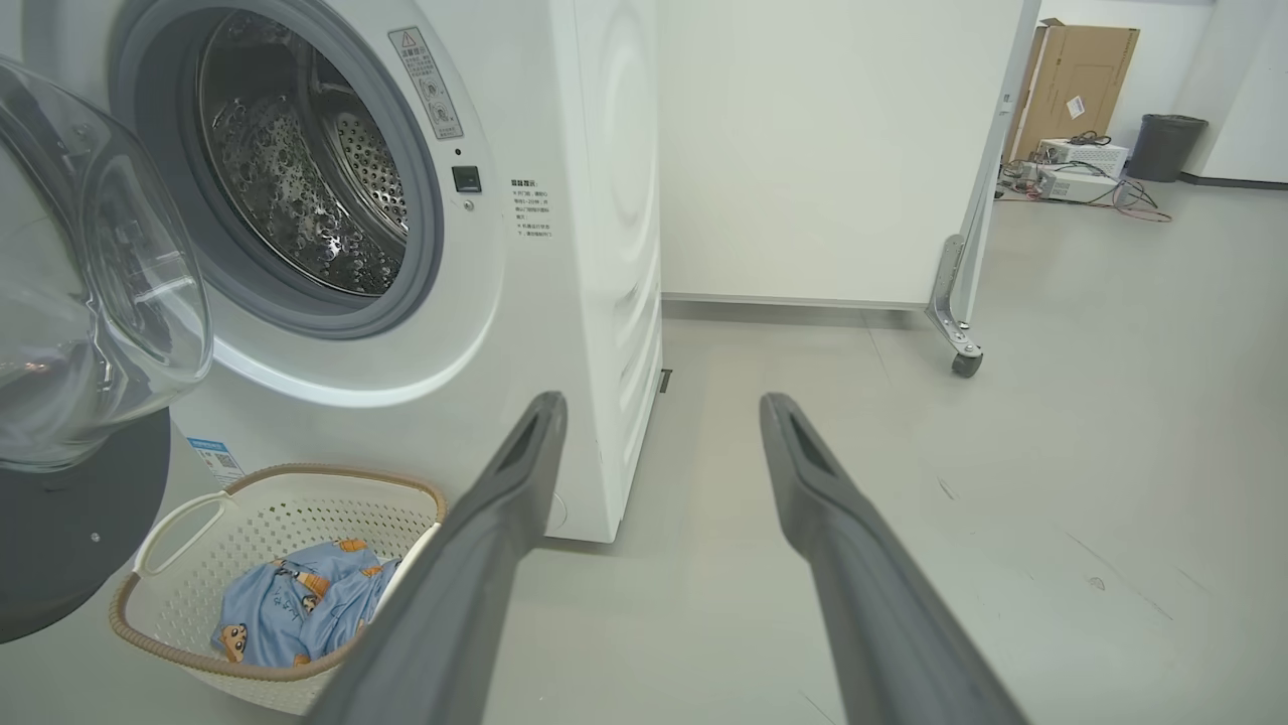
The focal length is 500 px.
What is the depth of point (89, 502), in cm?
33.4
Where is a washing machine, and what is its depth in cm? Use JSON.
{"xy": [399, 144], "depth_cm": 40.5}
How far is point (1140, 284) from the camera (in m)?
1.334
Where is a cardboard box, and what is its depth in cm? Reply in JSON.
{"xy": [1080, 53], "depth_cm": 226.1}
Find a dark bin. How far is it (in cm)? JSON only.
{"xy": [1169, 132], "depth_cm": 214.6}
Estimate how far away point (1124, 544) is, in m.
0.636
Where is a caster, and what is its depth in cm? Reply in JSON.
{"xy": [963, 364], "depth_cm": 96.1}
